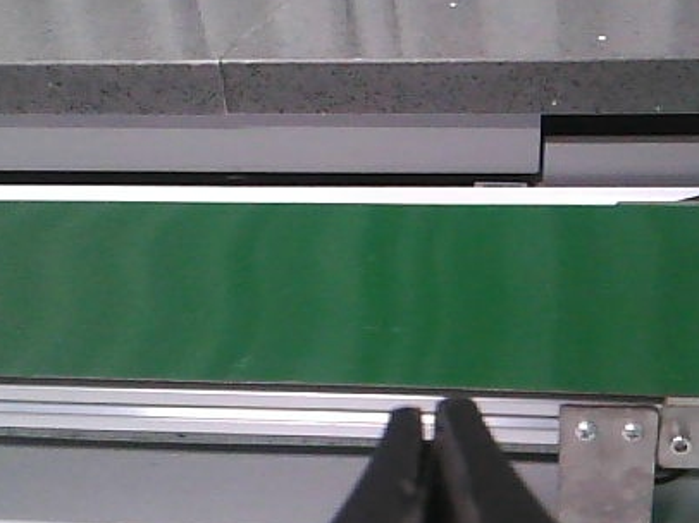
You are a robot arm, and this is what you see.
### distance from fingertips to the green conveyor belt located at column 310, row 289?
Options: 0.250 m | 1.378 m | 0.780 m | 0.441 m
0.250 m

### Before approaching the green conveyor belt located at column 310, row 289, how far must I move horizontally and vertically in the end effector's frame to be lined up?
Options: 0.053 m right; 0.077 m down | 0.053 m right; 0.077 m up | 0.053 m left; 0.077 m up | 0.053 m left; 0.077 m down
0.053 m left; 0.077 m down

